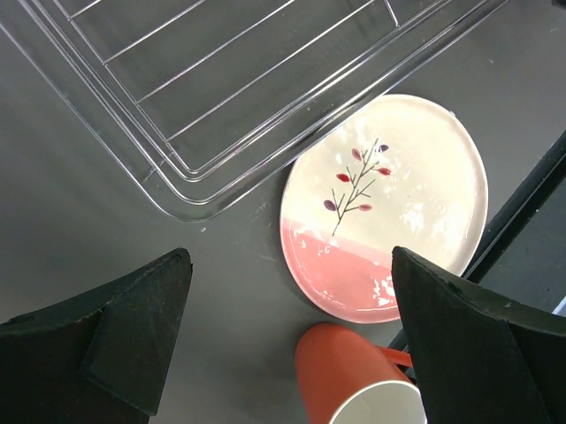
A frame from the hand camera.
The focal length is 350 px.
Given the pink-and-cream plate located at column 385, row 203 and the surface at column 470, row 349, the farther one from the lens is the pink-and-cream plate located at column 385, row 203.
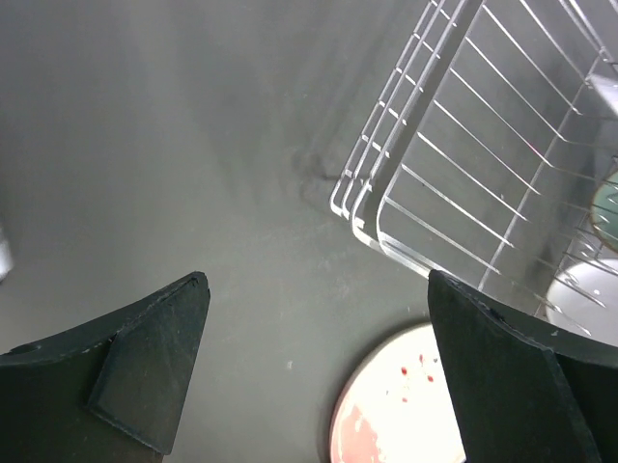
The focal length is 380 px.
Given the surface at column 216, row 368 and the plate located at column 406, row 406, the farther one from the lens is the plate located at column 406, row 406.
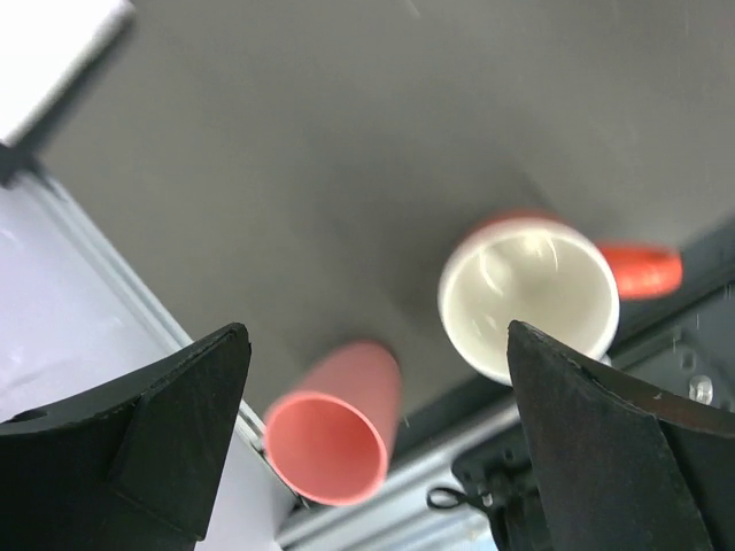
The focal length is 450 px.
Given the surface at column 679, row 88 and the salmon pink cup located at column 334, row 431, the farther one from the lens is the salmon pink cup located at column 334, row 431.
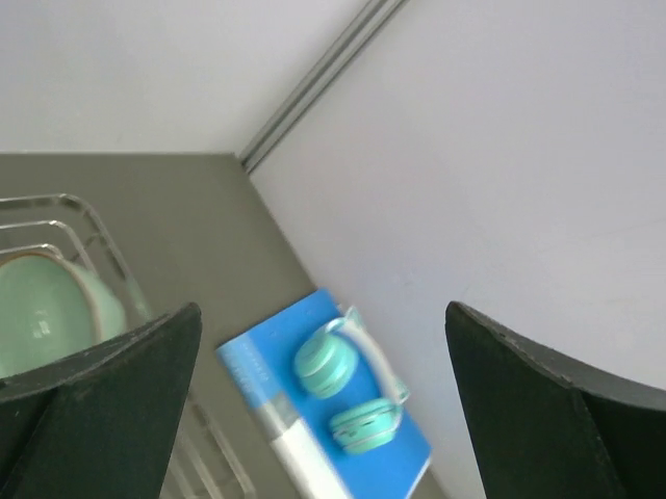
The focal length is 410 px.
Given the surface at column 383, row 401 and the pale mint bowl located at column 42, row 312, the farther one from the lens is the surface at column 383, row 401.
